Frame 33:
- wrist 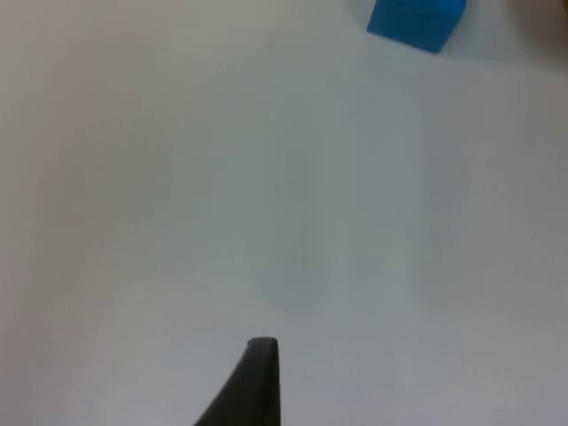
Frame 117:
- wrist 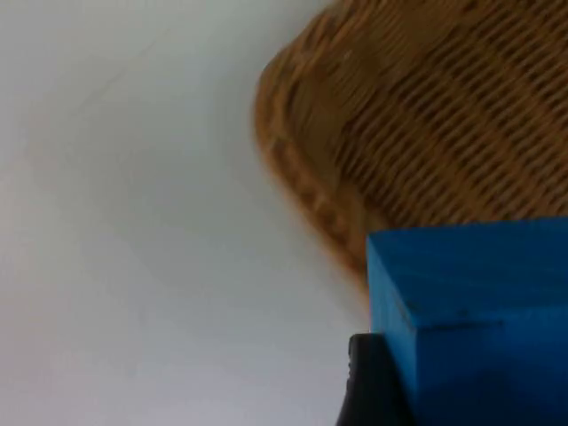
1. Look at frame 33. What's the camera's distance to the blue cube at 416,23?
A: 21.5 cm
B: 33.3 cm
B
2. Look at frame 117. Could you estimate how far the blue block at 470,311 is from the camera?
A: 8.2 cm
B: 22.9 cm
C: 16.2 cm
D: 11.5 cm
A
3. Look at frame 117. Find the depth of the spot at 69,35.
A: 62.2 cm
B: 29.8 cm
B
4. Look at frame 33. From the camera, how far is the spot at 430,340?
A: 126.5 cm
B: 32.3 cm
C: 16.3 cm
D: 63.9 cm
B
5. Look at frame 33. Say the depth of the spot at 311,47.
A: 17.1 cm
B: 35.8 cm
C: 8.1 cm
B
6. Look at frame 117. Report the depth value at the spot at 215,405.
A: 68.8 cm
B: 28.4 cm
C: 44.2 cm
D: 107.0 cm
B
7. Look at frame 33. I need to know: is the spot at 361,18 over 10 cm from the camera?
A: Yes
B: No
A
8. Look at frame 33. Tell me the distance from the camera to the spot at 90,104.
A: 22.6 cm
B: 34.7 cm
B
